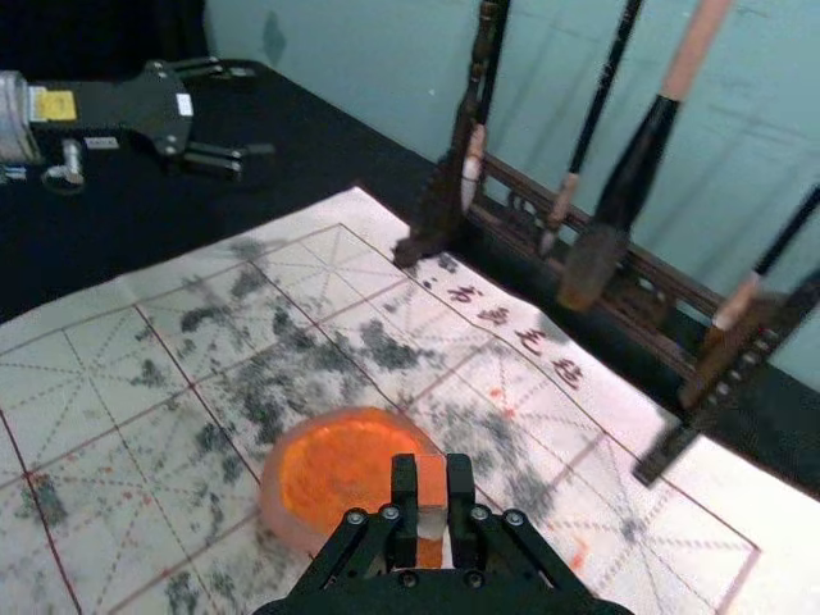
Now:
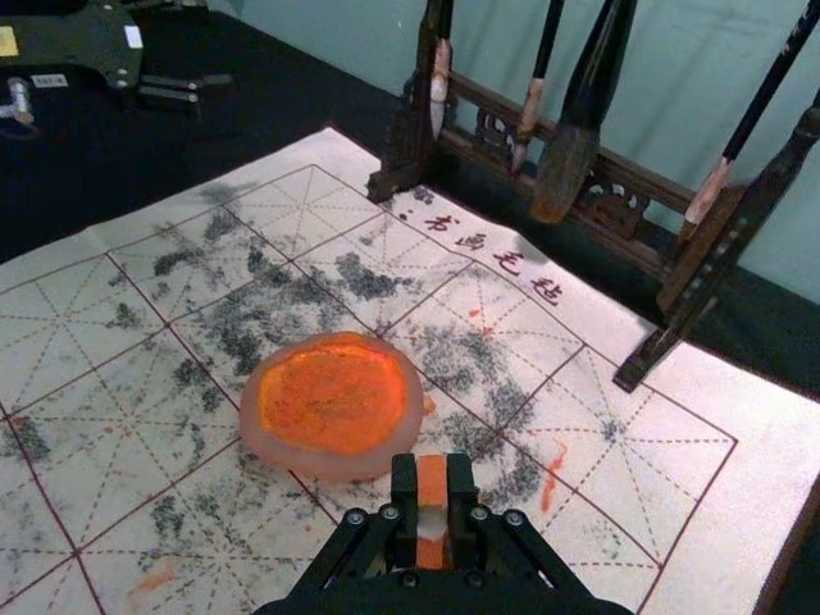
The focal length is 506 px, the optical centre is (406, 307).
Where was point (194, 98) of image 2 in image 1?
[237, 166]
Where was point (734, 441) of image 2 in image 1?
[756, 549]
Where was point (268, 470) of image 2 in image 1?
[285, 550]
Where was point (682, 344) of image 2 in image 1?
[703, 440]
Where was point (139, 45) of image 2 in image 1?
[189, 113]
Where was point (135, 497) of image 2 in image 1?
[150, 571]
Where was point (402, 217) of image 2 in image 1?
[426, 285]
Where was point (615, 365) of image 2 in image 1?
[634, 457]
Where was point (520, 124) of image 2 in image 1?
[552, 213]
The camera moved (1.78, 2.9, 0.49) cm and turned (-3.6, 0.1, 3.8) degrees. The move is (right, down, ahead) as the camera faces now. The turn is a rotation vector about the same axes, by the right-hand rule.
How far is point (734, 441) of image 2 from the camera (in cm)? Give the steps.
Same point in image 1: (756, 549)
Lens distortion: small
With the camera's turn undone = (756, 549) rotated by (3.6, -0.1, -3.8) degrees = (759, 488)
Disparity in y = 488 - 441 = 47 px
Pixels from centre = 488 - 307 = 181 px
Depth = (focal length * move down - pixels from centre * move ahead) / disparity = (506 * 2.9 - 181 * 0.49) / 47 = (1467.4 - 88.69) / 47 = 1378.71 / 47 = 29.3 cm
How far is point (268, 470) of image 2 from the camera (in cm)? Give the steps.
Same point in image 1: (285, 550)
Lens distortion: small
With the camera's turn undone = (285, 550) rotated by (3.6, -0.1, -3.8) degrees = (302, 519)
Disparity in y = 519 - 470 = 49 px
Pixels from centre = 519 - 307 = 212 px
Depth = (focal length * move down - pixels from centre * move ahead) / disparity = (506 * 2.9 - 212 * 0.49) / 49 = (1467.4 - 103.88) / 49 = 1363.52 / 49 = 27.8 cm
